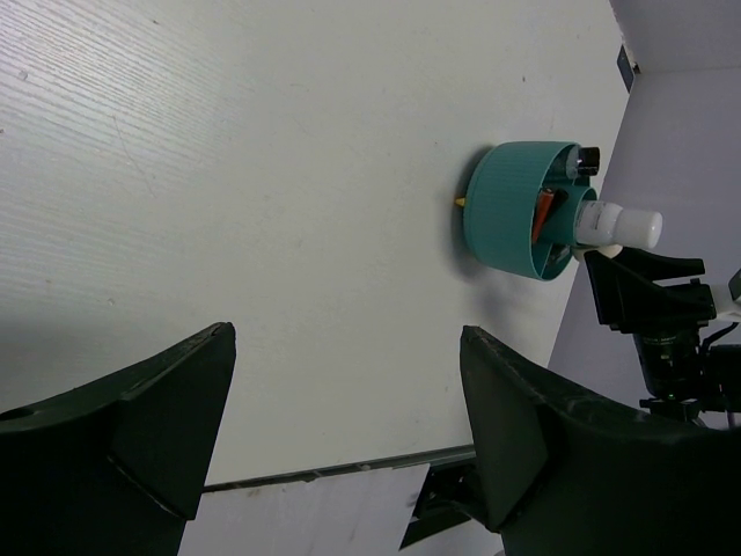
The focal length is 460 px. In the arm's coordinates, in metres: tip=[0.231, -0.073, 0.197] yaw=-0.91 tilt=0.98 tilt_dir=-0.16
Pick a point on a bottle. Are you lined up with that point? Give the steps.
Bottle: pixel (603, 222)
Spot straight below the gripper: (127, 252)
Error right in the picture ~ 0.380 m
Error up in the picture ~ -0.009 m, ignoring height (the point only appears above the landing spot because of the viewpoint)
Picture right, in the arm's axes = (cos(yaw), sin(yaw)) = (cos(-0.91), sin(-0.91)) = (0.614, -0.790)
Picture up, in the arm's axes = (-sin(yaw), cos(yaw)) = (0.790, 0.614)
Move = error right * picture right + error up * picture up = 0.380 * (0.614, -0.790) + (-0.009) * (0.790, 0.614) = (0.226, -0.306) m
Goal = tip + move = (0.231, -0.073) + (0.226, -0.306) = (0.457, -0.379) m
Distance to move = sqrt(0.226**2 + (-0.306)**2) = 0.380 m
Lined up (within 0.02 m)? 0.380 >= 0.02, so no
